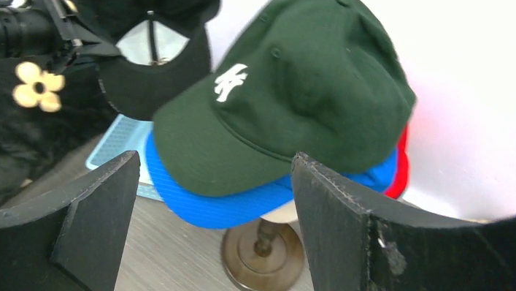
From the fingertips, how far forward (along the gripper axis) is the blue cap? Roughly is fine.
5 centimeters
